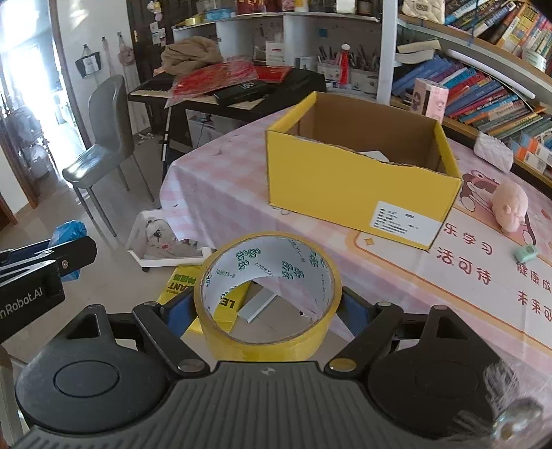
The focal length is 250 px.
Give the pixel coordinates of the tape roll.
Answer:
(267, 293)

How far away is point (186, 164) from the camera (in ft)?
1.544

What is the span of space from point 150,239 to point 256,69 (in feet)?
3.218

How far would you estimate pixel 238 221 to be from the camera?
42.3 centimetres

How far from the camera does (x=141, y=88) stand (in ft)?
3.427

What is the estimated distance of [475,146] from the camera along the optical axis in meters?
0.488

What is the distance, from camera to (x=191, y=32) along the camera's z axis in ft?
3.478

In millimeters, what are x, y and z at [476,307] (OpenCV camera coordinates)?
(262, 98, 229)

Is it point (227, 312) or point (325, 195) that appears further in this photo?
point (227, 312)

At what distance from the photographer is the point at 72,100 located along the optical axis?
5.348 feet

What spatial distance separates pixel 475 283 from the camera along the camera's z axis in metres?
0.252

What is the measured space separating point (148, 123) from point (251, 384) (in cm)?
293.3

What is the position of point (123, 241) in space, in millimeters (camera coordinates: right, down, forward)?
(-847, 72, 1364)

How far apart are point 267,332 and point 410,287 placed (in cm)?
79.8

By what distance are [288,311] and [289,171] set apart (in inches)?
32.75

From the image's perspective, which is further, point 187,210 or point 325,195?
point 187,210

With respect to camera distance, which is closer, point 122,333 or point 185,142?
point 122,333

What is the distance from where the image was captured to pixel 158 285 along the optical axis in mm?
1144
